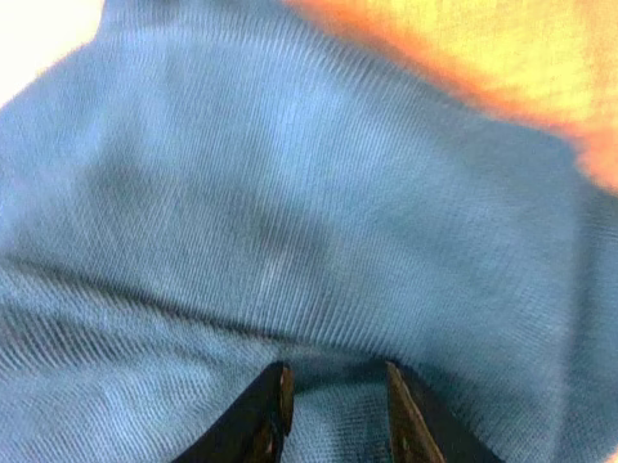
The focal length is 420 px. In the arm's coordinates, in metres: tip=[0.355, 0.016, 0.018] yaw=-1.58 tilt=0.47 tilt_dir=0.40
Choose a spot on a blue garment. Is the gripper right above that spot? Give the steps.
Blue garment: pixel (231, 205)
Spot straight below the gripper: (353, 358)
Gap right in the picture ≈ -0.036 m
Gap up in the picture ≈ 0.042 m
Picture right, in the arm's axes = (cos(yaw), sin(yaw)) = (cos(-1.58), sin(-1.58)) = (-0.009, -1.000)
Picture up, in the arm's axes = (-sin(yaw), cos(yaw)) = (1.000, -0.009)
Move = gap right × picture right + gap up × picture up = -0.036 × (-0.009, -1.000) + 0.042 × (1.000, -0.009) = (0.042, 0.036) m
New position = tip + move = (0.355, 0.016) + (0.042, 0.036) = (0.397, 0.052) m
Distance to move = √(0.042² + 0.036²) = 0.055 m
Lined up (within 0.02 m)? 0.055 ≥ 0.02, so no
